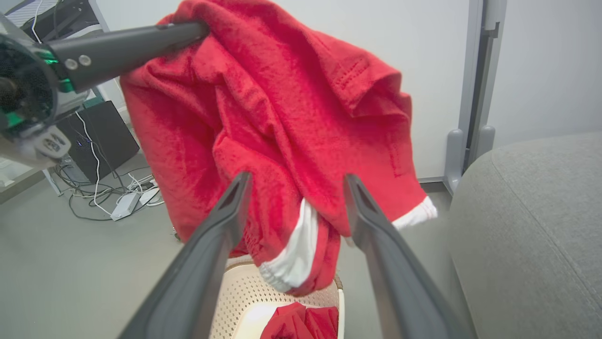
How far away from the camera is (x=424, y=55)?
55.7cm

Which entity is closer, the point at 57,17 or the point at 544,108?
the point at 544,108

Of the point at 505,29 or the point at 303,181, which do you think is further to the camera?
the point at 505,29

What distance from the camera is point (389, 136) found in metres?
0.14

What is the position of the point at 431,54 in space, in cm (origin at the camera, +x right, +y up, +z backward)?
(32.6, 27.9, -55.3)

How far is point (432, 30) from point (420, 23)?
0.03 meters

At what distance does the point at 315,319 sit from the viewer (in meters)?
0.47

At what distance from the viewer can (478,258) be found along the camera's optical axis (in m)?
0.33

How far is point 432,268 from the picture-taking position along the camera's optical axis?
1.863 feet

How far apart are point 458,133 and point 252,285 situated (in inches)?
27.12

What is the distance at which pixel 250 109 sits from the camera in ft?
0.40

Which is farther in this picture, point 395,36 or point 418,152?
point 418,152

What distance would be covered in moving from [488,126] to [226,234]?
2.577 ft

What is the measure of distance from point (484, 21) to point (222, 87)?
66.7 cm

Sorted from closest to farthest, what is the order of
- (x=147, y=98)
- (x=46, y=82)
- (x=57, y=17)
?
1. (x=46, y=82)
2. (x=147, y=98)
3. (x=57, y=17)

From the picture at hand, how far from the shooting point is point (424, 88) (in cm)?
59.9

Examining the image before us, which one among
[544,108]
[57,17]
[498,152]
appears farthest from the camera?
[57,17]

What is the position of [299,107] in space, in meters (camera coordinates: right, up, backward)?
(0.000, 0.034, -0.127)

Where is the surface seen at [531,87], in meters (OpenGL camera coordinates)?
(0.585, 0.201, -0.547)

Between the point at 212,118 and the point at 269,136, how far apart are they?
0.04 meters

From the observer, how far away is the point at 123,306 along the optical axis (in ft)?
2.23

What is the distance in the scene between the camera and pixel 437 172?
28.74 inches

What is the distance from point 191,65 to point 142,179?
5.154 ft
